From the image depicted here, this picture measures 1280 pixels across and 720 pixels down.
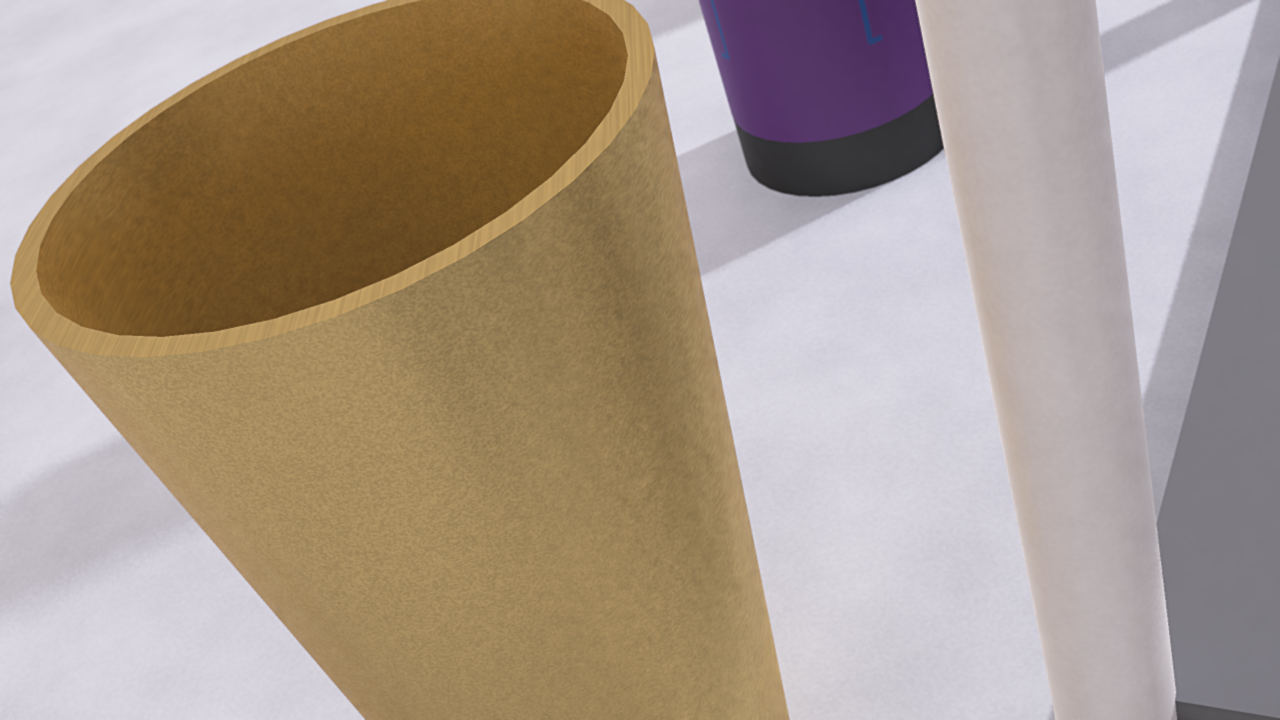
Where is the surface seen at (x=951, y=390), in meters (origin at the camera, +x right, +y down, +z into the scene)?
(0.058, 0.006, 0.272)

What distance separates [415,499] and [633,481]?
26 mm

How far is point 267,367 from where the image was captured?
135 millimetres

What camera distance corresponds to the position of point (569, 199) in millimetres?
139

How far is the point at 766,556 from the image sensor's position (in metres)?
0.253

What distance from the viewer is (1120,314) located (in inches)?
5.94

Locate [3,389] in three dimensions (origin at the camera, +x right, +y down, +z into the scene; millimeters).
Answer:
(-167, 8, 381)

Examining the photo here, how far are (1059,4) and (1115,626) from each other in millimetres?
81

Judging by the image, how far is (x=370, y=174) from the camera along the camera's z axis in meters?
0.201

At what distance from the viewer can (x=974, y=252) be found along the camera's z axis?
5.85 inches

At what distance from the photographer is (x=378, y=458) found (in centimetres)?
14.4

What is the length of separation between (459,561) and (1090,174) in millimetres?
75

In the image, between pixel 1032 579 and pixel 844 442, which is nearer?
pixel 1032 579

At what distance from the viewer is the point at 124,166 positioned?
181mm

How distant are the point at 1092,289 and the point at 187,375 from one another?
8.9 centimetres

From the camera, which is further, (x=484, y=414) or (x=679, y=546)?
(x=679, y=546)

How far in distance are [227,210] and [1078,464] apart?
4.42 inches

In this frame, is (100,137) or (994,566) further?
(100,137)

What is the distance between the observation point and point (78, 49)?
1.922 ft

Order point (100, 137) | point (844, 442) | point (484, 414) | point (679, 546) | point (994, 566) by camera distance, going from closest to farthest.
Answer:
point (484, 414), point (679, 546), point (994, 566), point (844, 442), point (100, 137)

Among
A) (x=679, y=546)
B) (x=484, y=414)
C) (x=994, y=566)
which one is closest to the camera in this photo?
(x=484, y=414)

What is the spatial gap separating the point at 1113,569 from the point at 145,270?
0.123 metres

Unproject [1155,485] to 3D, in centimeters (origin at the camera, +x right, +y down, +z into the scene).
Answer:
(8.5, 2.1, 24.0)
